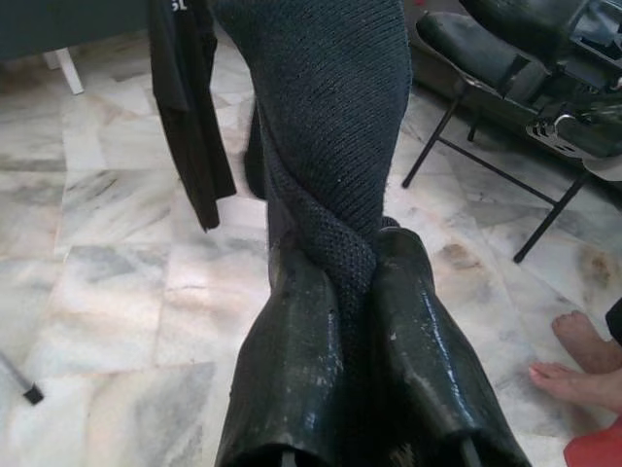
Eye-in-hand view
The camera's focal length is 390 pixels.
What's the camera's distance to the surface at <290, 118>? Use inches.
Maybe 3.1 inches.

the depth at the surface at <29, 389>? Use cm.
76.8 centimetres or so.

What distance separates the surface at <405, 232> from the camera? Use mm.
86 millimetres or so.

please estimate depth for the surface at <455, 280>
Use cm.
Roughly 104.2 centimetres from the viewpoint.

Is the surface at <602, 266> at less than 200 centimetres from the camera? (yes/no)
yes

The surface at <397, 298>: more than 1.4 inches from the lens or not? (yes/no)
yes

